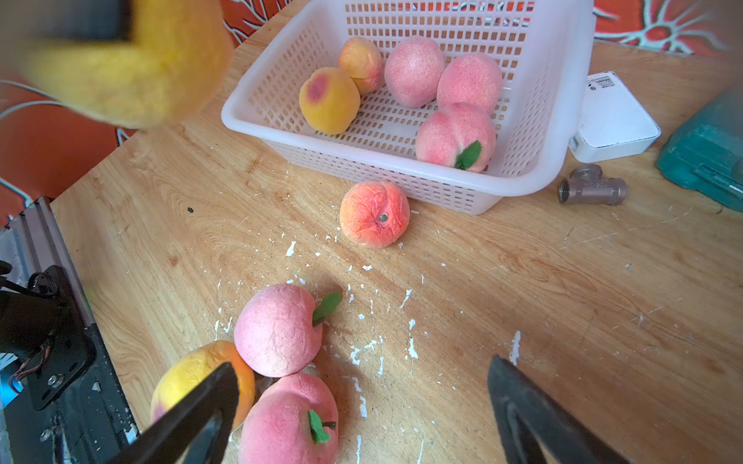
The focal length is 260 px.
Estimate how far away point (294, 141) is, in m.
0.256
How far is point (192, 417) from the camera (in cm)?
7.4
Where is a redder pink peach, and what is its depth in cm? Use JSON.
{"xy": [375, 208], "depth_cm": 25.0}
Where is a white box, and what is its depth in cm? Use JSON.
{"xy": [617, 129], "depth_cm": 27.6}
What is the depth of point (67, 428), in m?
0.285
